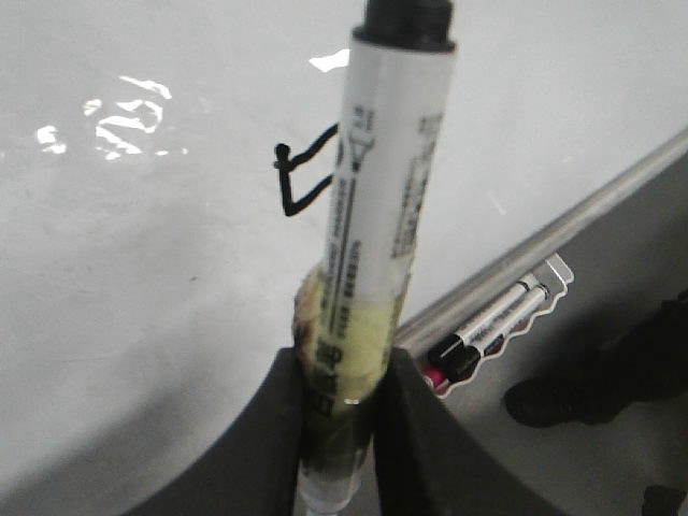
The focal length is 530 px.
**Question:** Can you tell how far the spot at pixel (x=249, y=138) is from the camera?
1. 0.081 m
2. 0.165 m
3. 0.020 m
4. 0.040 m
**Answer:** 2

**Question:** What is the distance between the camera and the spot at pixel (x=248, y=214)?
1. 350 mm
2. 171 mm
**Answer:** 2

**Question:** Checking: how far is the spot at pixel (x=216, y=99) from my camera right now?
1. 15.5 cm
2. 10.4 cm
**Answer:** 1

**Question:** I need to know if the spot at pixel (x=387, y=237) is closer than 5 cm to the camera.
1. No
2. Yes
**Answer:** 1

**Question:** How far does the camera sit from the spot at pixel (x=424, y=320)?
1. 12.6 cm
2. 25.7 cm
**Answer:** 2

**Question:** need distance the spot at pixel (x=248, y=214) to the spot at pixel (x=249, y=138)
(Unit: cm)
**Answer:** 2.4 cm.

